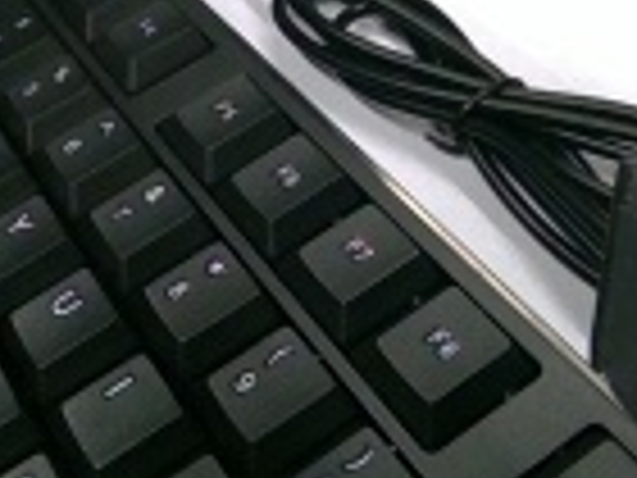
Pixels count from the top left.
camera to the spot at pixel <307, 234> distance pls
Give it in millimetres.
Around 156 mm.
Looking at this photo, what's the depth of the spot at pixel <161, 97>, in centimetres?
The depth is 17.8 cm.
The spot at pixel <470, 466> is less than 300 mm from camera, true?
yes
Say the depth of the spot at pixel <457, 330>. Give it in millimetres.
139 mm from the camera.
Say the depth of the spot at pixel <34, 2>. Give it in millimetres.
The spot at pixel <34, 2> sits about 201 mm away.
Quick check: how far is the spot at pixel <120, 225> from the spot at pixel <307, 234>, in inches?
Best guess: 1.2 in.
